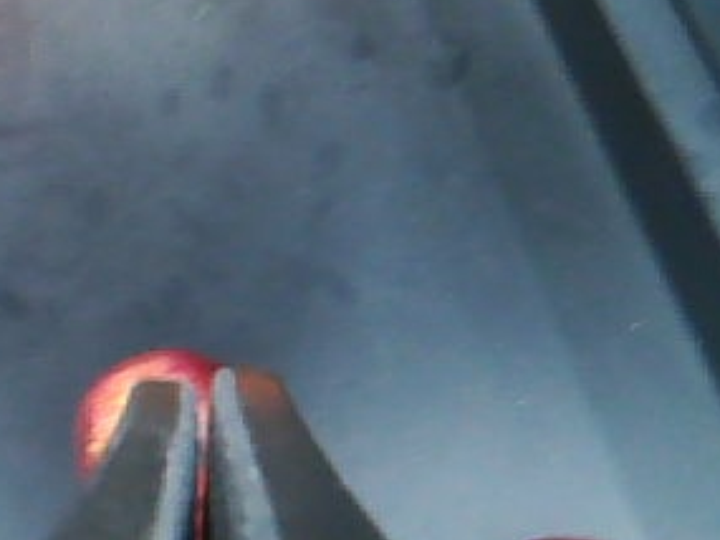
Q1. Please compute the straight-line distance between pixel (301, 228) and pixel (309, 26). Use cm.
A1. 10.8 cm

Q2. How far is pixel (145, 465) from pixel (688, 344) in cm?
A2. 41.3 cm

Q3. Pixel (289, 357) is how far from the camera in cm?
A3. 49.7 cm

